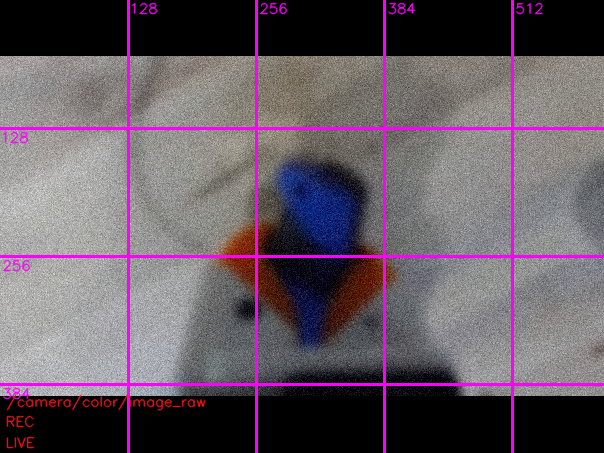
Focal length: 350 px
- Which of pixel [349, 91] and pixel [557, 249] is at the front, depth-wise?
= pixel [349, 91]
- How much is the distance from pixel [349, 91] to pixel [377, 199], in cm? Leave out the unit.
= 7.0
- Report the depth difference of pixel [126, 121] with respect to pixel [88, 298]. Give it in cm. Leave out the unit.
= -3.8
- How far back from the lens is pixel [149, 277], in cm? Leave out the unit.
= 23.7
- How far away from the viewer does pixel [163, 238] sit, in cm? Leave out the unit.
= 22.9
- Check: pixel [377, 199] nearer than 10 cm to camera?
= no
